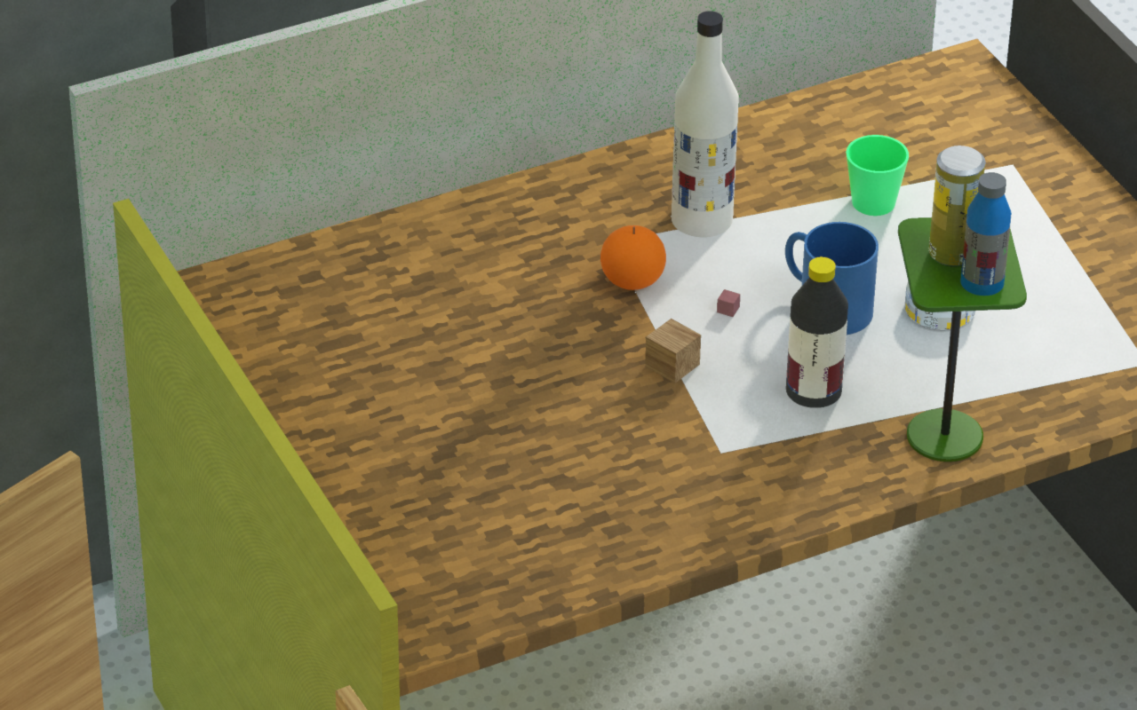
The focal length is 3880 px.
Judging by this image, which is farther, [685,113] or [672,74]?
[672,74]

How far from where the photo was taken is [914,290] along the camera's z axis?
4.27 m

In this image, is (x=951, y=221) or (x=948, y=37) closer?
(x=951, y=221)

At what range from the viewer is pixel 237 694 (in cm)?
473.2

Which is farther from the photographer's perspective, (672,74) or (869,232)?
(672,74)

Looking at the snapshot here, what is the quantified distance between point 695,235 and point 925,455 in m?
0.48

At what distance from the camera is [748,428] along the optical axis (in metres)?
4.49

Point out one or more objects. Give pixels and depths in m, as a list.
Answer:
- block (672, 351): 4.525 m

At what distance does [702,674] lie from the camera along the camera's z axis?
203.47 inches

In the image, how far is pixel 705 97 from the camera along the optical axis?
4.64m

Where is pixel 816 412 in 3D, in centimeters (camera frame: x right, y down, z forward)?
(28.9, 6.7, 451.4)

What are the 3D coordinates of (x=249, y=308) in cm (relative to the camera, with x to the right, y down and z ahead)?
(-38.2, -5.6, 465.0)

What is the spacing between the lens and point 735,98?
465.9 centimetres

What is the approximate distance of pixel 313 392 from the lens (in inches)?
178.44

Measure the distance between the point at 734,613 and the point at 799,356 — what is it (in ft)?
2.80

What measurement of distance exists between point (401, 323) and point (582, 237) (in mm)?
274

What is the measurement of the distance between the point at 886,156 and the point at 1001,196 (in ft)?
2.04

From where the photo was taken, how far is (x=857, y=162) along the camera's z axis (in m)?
4.81
